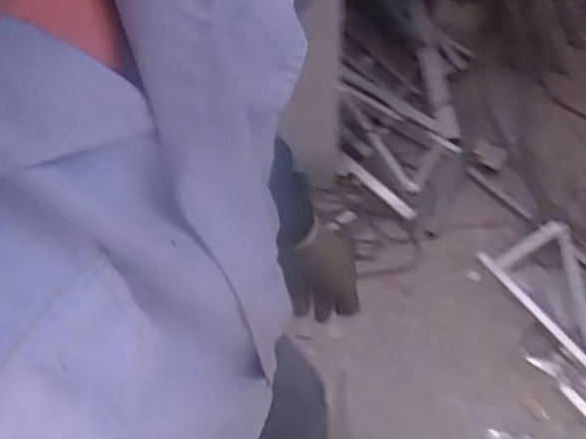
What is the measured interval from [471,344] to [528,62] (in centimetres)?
106.2

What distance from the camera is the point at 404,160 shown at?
206.6 cm

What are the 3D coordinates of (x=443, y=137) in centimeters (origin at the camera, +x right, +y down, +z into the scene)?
(46.4, -25.4, 217.5)

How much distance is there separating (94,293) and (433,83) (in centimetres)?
215.3

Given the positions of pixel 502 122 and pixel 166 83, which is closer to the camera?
pixel 166 83

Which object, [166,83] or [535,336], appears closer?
[166,83]

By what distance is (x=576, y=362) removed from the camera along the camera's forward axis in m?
1.69

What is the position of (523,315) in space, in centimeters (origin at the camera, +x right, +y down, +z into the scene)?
(58.1, 24.3, 177.3)

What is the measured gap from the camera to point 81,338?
0.24 meters

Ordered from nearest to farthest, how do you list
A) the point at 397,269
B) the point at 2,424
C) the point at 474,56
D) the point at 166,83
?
the point at 2,424, the point at 166,83, the point at 397,269, the point at 474,56

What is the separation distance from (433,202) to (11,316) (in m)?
1.87

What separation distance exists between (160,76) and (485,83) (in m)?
2.18

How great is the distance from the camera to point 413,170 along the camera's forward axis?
2045 millimetres

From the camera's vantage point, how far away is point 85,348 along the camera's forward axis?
24.6cm

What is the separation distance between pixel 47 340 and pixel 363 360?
1.51 metres

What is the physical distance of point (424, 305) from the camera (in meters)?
1.81

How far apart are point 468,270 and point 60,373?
1732mm

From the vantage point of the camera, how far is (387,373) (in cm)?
168.5

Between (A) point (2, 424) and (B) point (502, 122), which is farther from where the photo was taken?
(B) point (502, 122)

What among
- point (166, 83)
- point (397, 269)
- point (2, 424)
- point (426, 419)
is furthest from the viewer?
point (397, 269)

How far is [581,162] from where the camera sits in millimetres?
2212

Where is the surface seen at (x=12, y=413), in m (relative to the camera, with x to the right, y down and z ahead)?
(-0.086, 0.060, 0.221)

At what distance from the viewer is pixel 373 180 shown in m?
1.99
